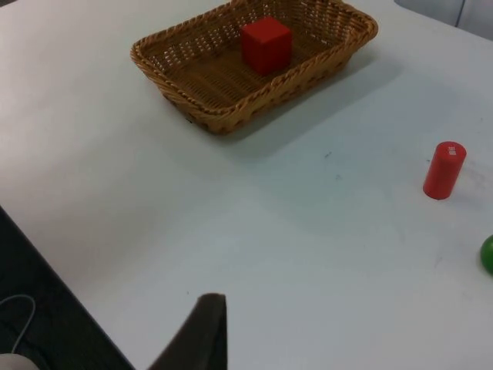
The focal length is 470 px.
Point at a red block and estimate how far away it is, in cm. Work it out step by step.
Position in the image: (266, 38)
Opposite edges: (266, 17), (266, 74)
Span in pixels = 74 − 17 = 57 px
Physical span ≈ 7.5 cm
Depth = focal length × physical span ÷ span in pixels = 470 × 7.5 ÷ 57 = 61.8 cm
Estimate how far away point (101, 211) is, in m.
0.512
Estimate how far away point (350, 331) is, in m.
0.411
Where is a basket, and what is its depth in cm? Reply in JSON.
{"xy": [192, 58], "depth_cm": 65.5}
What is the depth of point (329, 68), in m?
0.616
